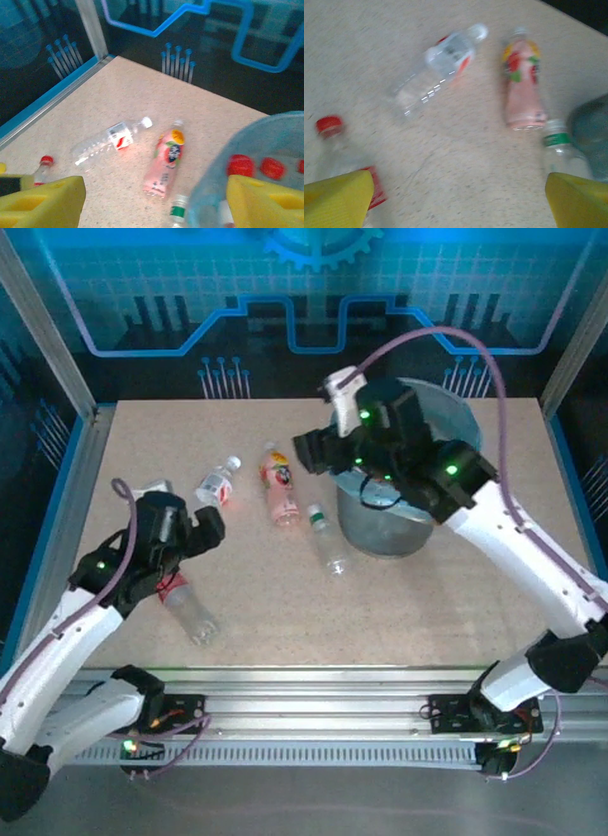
[request] Does the green-capped bottle located at (560, 147) lie left or right of the jaws? Format: JSON
[reply] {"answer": "right"}
[request] what's the forward distance to the green-capped bottle located at (560, 147) from the fingertips along the approach axis
Measure in inches. Format: JSON
[reply] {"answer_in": 7.8}
[request] How far do the fingertips need to slide left or right to match up with the red label located at (464, 63)? Measure in inches. Format: JSON Count right as positive.
[reply] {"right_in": 0.3}
[request] The red-capped bottle located at (332, 138) and the bin located at (594, 133), which one is more close to the robot fingers? Format: JSON
[reply] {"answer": "red-capped bottle"}
[request] camera to the red label located at (464, 63) distance pls
Measure in inches. Format: JSON
[reply] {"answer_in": 11.8}
